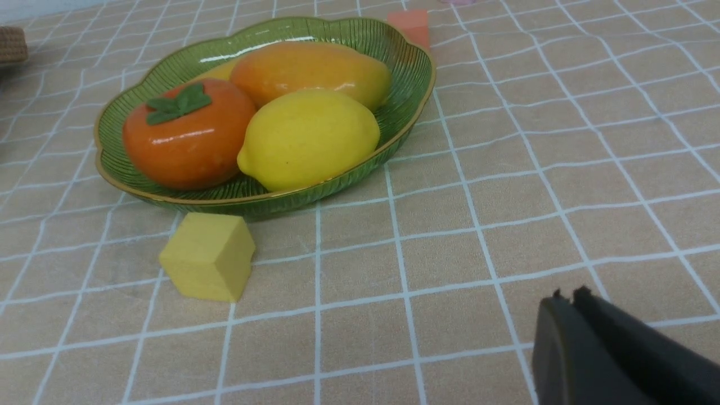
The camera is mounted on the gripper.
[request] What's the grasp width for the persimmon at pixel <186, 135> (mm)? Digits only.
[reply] 83
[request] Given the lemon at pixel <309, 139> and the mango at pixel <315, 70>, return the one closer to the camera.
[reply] lemon
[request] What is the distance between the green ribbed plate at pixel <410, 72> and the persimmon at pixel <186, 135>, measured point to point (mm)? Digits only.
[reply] 167
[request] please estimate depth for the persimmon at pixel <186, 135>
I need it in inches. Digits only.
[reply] 12.2
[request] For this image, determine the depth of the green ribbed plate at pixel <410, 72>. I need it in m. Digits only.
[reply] 0.378
